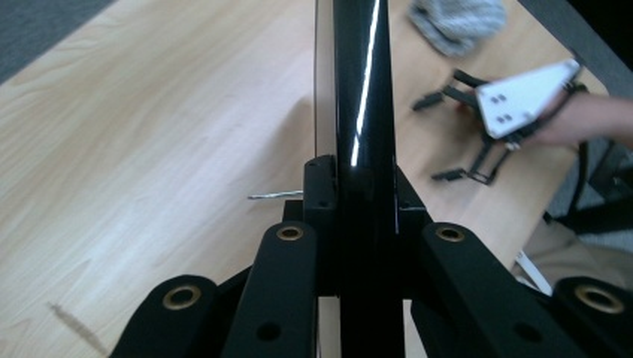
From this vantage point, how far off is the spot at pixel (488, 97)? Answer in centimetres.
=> 33.5 centimetres
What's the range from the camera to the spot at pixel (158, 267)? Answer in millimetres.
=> 349 millimetres
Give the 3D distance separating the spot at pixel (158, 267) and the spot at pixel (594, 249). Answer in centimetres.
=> 61.6 centimetres
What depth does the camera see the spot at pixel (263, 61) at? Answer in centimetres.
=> 40.9 centimetres
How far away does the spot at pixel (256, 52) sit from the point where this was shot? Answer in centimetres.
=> 40.9 centimetres
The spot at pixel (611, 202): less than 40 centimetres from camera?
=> no
